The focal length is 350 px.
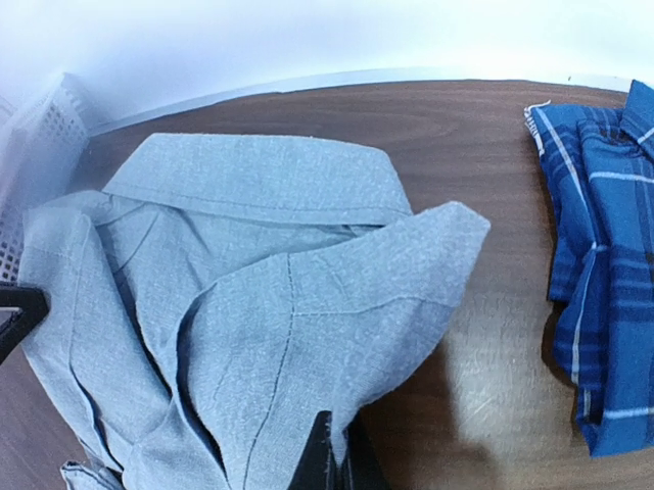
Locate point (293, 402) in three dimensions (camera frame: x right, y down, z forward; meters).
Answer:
(-0.018, 0.073, 0.146)

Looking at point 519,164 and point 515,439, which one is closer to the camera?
point 515,439

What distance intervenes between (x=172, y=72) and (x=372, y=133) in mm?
255

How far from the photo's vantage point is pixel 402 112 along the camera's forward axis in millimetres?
251

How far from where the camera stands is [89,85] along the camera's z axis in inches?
14.12

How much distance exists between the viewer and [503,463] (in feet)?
0.476

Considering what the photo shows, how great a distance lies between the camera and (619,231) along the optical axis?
5.29 inches

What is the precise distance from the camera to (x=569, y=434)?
13.8 cm

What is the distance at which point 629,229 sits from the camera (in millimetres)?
134

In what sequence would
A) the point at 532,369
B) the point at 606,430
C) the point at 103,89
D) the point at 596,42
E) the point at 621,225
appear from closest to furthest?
1. the point at 606,430
2. the point at 621,225
3. the point at 532,369
4. the point at 596,42
5. the point at 103,89

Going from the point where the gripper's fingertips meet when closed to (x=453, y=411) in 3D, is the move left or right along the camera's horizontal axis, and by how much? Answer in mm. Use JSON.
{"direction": "right", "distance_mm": 64}

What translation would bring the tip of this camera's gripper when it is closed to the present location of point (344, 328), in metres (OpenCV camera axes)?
(0.004, -0.017, 0.056)

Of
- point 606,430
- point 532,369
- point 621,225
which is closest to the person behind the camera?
point 606,430

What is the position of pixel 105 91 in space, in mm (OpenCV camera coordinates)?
(-308, -206, 371)

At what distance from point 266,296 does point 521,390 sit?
147mm

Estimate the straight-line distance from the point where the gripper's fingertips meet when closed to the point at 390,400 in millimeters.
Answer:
98

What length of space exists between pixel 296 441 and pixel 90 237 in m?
0.153

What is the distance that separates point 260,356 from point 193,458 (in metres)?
0.070

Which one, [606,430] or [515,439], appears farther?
[515,439]

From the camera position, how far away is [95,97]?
38.4 centimetres

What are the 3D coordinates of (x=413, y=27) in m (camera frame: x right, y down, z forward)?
(0.067, -0.179, 0.244)

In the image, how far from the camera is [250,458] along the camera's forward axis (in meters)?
0.140

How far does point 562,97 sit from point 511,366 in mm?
206

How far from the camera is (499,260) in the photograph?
18.9cm

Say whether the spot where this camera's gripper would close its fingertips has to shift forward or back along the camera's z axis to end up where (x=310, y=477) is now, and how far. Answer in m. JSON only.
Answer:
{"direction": "back", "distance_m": 0.031}

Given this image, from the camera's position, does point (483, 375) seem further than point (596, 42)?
No

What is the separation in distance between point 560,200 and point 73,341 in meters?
0.291
